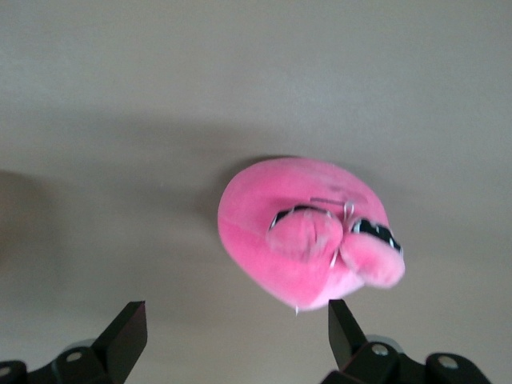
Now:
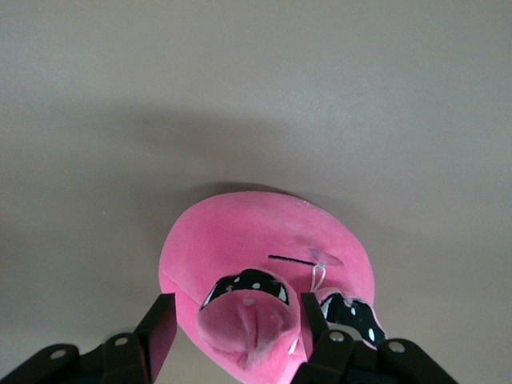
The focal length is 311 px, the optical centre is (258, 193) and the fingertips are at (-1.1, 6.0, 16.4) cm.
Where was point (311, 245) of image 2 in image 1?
[341, 191]
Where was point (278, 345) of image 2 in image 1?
[329, 244]
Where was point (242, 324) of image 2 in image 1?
[304, 230]
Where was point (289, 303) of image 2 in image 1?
[334, 220]
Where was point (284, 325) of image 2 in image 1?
[333, 230]
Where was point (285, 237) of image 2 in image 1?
[320, 186]
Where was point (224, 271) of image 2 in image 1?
[278, 209]
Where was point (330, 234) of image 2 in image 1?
[353, 185]
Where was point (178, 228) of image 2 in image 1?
[234, 184]
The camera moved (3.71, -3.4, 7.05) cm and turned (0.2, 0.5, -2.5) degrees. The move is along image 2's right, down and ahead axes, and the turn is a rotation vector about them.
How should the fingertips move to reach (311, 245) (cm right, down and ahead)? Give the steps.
In image 1: (341, 191)
Lens distortion: small
With the camera's turn undone = (341, 191) rotated by (-0.2, -0.5, 2.5) degrees = (338, 196)
Shift in y = 196 - 245 = -49 px
Pixels from centre = 196 - 193 = 3 px
Depth = (focal length * move down - pixels from centre * move ahead) / shift = (311 * (-3.4) - 3 * 7.05) / (-49) = (-1057.4 - 21.15) / (-49) = -1078.55 / (-49) = 22.0 cm
Right of the camera = (x - centre x) * depth / focal length = (311 - 258) * 22.0 / 311 = 3.7 cm
Down from the camera = (y - centre y) * depth / focal length = (245 - 193) * 22.0 / 311 = 3.7 cm
From the fingertips = (right, down, depth) - fingertips = (3.7, 3.7, 22.0) - (-1.1, 6.0, 16.4) = (4.8, -2.3, 5.6) cm
If I closed now, would that point be between the fingertips? no
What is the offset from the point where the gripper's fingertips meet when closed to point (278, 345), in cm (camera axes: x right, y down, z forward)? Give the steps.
In image 1: (329, 244)
Lens distortion: small
With the camera's turn undone = (329, 244) rotated by (-0.2, -0.5, 2.5) degrees = (324, 248)
Shift in y = 248 - 345 = -97 px
Pixels from centre = 248 - 193 = 55 px
Depth = (focal length * move down - pixels from centre * move ahead) / shift = (311 * (-3.4) - 55 * 7.05) / (-97) = (-1057.4 - 387.75) / (-97) = -1445.15 / (-97) = 14.9 cm
Right of the camera = (x - centre x) * depth / focal length = (278 - 258) * 14.9 / 311 = 1.0 cm
Down from the camera = (y - centre y) * depth / focal length = (345 - 193) * 14.9 / 311 = 7.3 cm
From the fingertips = (right, down, depth) - fingertips = (1.0, 7.3, 14.9) - (-1.1, 6.0, 16.4) = (2.1, 1.3, -1.5) cm
If I closed now, would that point be between the fingertips? maybe
